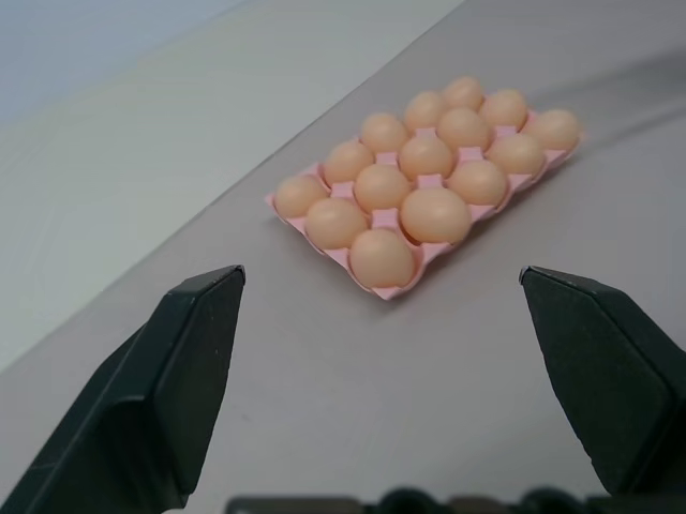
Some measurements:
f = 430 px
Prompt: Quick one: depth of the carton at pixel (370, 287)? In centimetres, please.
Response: 26.1

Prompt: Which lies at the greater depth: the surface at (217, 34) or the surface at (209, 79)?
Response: surface at (217, 34)

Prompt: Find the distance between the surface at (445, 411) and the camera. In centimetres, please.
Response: 22.0

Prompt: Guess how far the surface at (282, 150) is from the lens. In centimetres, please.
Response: 40.2

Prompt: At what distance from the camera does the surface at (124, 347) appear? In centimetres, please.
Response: 6.7

